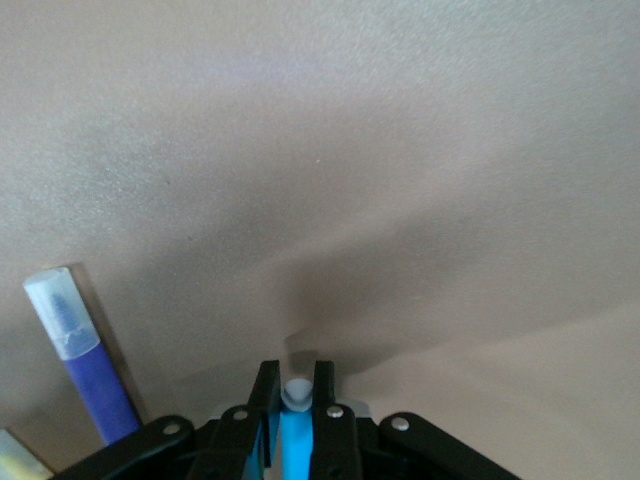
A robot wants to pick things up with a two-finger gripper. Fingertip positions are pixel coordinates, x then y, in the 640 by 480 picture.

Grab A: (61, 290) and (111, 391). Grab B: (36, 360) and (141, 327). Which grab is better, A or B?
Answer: B

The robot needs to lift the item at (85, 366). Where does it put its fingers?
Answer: [[55, 359], [129, 344]]

